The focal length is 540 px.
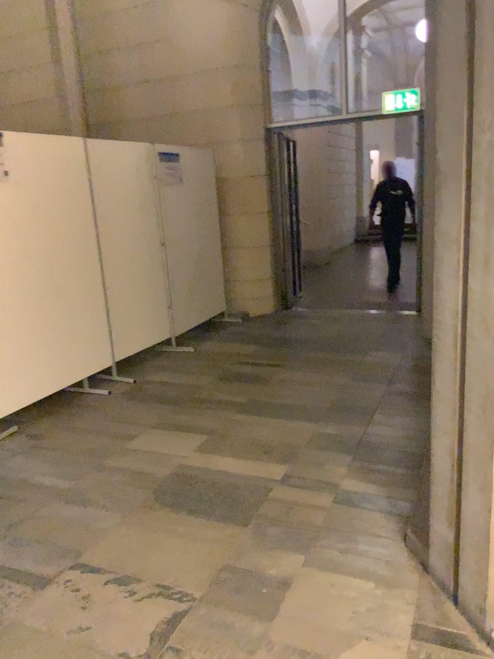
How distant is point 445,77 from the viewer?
158 centimetres

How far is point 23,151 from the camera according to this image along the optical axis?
11.8 feet

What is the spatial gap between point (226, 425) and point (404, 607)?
1775 mm

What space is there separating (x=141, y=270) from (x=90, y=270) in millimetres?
744

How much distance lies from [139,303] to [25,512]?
257cm

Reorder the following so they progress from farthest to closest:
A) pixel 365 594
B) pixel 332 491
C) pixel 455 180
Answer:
pixel 332 491 > pixel 365 594 > pixel 455 180

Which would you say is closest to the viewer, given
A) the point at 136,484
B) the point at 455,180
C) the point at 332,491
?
the point at 455,180

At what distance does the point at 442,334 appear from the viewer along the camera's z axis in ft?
5.76

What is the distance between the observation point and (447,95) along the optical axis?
5.20 ft

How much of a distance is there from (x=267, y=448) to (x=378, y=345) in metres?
2.12

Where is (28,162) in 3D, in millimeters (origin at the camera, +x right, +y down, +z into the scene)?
(-1464, -1077, 3643)

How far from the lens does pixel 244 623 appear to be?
1.87m

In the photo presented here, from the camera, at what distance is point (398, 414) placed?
3.45 metres

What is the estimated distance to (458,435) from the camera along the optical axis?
178 centimetres

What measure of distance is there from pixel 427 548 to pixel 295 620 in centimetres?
56

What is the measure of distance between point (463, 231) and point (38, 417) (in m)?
3.12

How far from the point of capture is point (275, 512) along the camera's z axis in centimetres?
251

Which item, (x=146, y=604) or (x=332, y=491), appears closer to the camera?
(x=146, y=604)

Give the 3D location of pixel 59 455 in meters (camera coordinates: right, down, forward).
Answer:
(-1.10, 0.79, 3.19)

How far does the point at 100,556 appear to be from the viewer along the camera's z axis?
2271 millimetres

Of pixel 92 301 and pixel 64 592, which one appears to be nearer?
pixel 64 592

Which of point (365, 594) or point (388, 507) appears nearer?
point (365, 594)

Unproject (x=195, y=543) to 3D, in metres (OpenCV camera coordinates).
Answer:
(-0.22, 0.95, 2.32)
